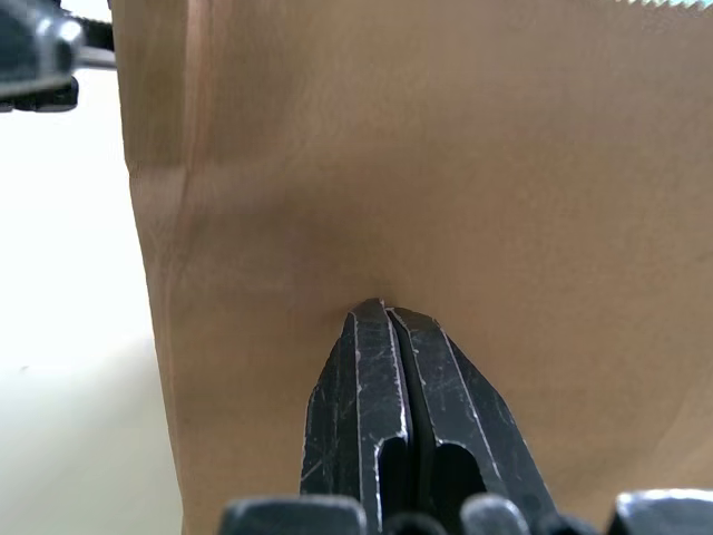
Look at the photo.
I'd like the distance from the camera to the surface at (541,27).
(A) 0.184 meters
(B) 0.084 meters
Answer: B
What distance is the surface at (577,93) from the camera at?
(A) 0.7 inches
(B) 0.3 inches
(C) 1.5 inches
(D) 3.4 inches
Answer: D
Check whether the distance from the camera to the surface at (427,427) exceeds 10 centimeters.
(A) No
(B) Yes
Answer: A
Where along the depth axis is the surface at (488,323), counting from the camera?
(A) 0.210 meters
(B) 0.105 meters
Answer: B
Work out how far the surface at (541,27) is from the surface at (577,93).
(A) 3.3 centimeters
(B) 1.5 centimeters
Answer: B
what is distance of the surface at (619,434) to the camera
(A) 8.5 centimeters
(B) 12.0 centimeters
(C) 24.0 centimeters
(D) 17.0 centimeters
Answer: B
